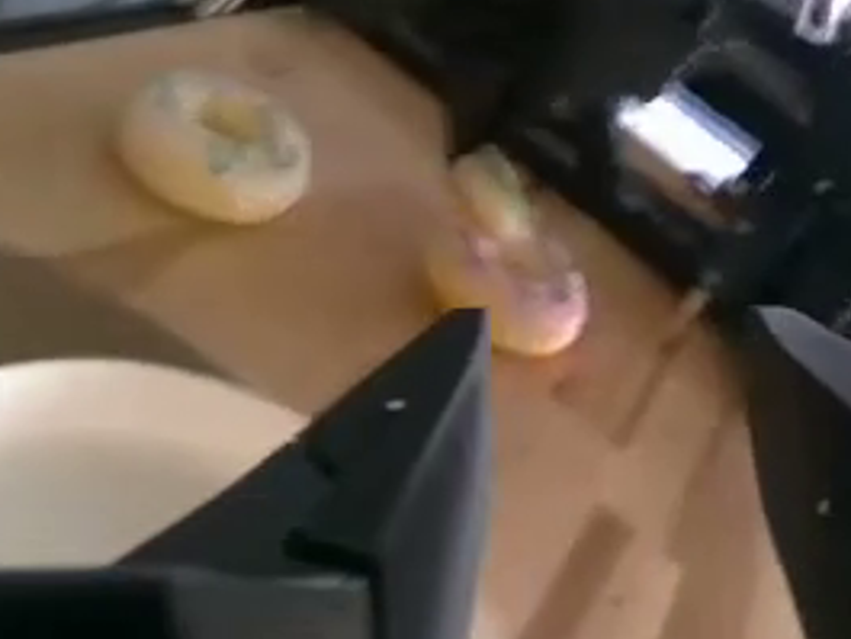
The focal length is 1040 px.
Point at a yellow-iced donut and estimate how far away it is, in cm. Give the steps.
Pixel: (213, 149)
Edge pixels: (122, 116), (305, 177)
Size in the image = √((305 − 122)² + (177 − 116)²) = 193 px
Actual size ≈ 7.8 cm
Depth = focal length × actual size ÷ size in the image = 1040 × 7.8 ÷ 193 = 42.0 cm
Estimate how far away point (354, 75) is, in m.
0.623
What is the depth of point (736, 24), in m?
0.965
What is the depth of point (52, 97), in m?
0.440
